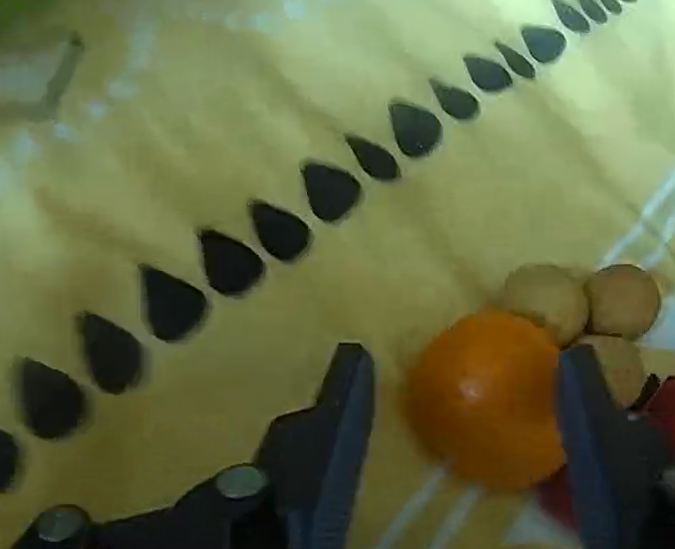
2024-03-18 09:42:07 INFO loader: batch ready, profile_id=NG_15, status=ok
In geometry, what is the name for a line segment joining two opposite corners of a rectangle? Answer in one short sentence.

It is called a diagonal.

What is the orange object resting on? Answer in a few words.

A yellow patterned cloth

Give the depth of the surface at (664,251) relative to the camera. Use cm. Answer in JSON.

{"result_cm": 17.0}

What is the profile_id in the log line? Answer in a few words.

NG_15

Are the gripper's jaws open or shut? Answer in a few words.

They are open

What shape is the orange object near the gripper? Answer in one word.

Round

